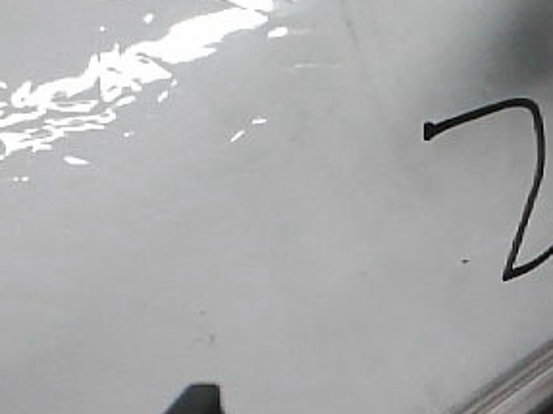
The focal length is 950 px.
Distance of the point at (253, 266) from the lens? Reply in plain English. Approximately 0.304 m.
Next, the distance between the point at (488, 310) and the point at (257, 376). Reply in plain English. 0.089 m or so.
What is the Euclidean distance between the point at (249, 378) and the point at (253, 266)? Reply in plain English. It comes to 0.036 m.
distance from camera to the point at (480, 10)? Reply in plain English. 0.326 m from the camera.
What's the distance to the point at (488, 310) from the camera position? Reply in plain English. 0.337 m, roughly.
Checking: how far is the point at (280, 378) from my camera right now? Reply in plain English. Looks like 0.311 m.
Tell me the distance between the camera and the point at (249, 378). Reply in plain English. The camera is 0.307 m from the point at (249, 378).
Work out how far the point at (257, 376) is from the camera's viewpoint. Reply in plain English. The point at (257, 376) sits about 0.308 m away.
